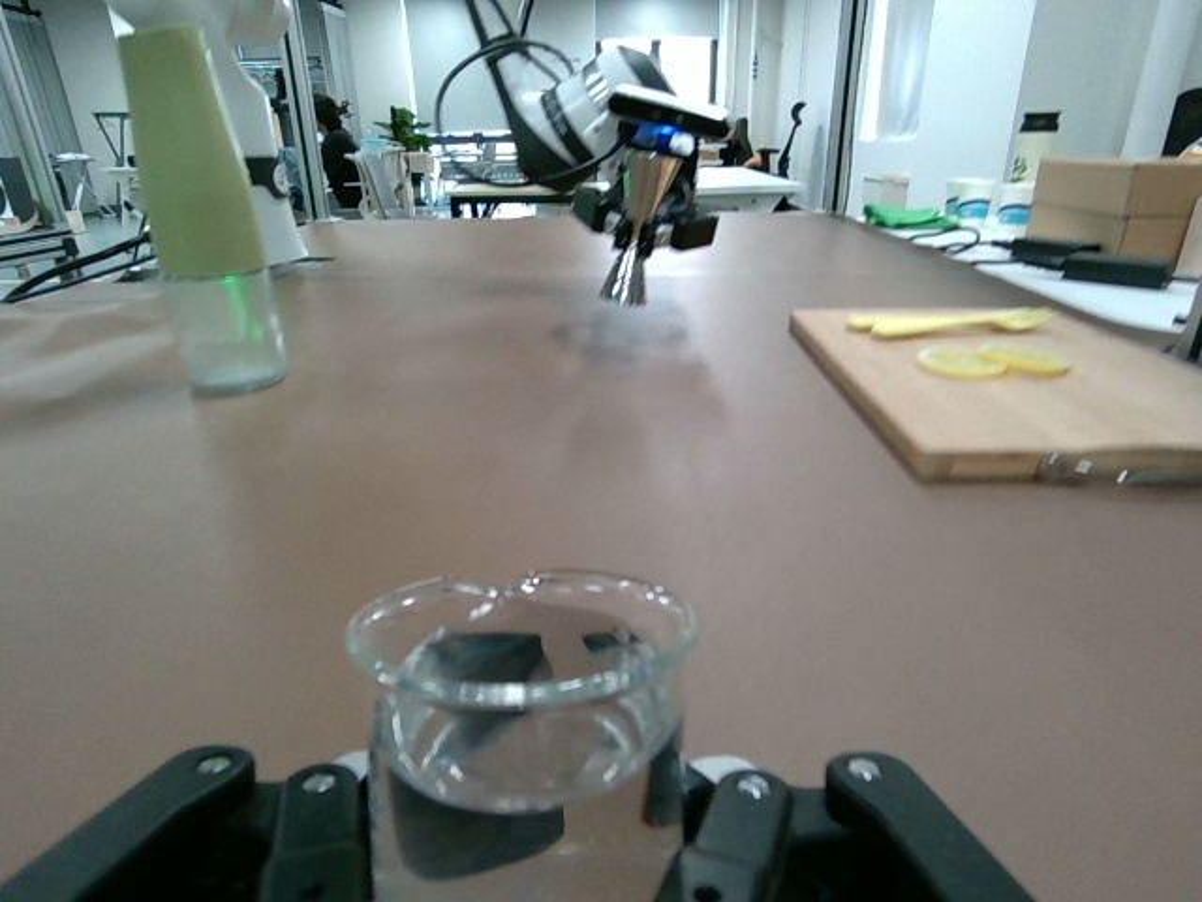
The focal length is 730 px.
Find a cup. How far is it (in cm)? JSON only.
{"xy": [523, 780], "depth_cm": 9.8}
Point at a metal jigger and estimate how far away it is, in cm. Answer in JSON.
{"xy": [648, 170], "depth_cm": 57.6}
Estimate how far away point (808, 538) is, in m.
0.327
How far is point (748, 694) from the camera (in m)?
0.236
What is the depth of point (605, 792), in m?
0.112
